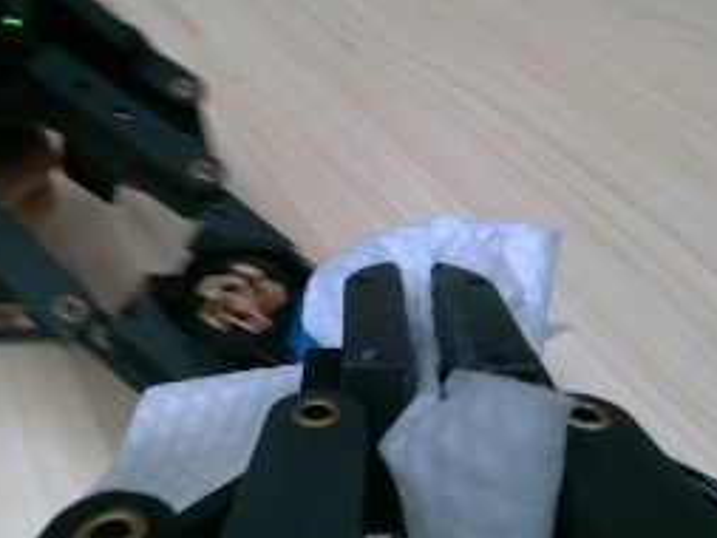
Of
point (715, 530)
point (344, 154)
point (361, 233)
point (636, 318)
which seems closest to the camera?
point (715, 530)

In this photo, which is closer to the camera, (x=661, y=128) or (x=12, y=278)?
(x=12, y=278)

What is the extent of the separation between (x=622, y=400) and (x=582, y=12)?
23.0 cm

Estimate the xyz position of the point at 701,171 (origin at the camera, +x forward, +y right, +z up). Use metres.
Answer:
(0.250, 0.138, 0.040)

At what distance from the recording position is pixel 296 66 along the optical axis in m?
0.29

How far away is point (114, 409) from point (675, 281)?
0.619 ft

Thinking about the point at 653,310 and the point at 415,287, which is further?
the point at 653,310

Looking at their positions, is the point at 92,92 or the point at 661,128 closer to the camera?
the point at 92,92

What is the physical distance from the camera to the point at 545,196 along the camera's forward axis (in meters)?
0.24

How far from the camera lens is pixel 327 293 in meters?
0.11

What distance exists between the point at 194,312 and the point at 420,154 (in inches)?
5.78

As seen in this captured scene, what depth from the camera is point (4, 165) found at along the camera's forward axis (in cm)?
16.1

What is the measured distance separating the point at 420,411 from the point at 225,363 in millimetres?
67

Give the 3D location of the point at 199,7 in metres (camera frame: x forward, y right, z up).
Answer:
(0.329, -0.086, 0.141)

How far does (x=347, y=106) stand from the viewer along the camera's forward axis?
275 mm

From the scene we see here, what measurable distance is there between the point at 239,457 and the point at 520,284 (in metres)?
0.06

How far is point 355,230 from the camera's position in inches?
8.98

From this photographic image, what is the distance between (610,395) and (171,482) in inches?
5.81

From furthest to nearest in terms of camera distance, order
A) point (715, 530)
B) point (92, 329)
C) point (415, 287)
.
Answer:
point (92, 329)
point (415, 287)
point (715, 530)

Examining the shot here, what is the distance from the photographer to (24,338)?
126 millimetres

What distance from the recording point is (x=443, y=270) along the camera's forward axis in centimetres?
10.2

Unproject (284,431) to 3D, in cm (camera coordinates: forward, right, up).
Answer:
(6.5, -0.8, -1.7)

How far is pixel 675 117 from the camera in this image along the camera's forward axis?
0.27 m
